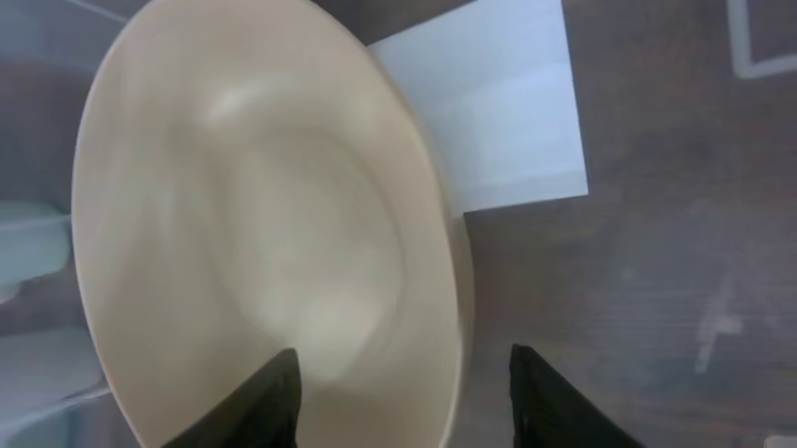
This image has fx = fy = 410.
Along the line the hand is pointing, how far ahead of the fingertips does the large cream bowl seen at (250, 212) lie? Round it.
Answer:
~11 cm.
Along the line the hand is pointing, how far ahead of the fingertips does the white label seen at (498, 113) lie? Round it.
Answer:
~8 cm.
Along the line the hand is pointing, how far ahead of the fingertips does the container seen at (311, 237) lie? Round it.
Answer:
~9 cm.
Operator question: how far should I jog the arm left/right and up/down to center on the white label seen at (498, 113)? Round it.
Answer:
Right: 4 cm, up: 5 cm.
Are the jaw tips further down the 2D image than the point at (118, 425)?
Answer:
No.
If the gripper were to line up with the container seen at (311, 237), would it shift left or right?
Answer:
Left.
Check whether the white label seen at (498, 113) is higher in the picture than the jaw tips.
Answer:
Yes.
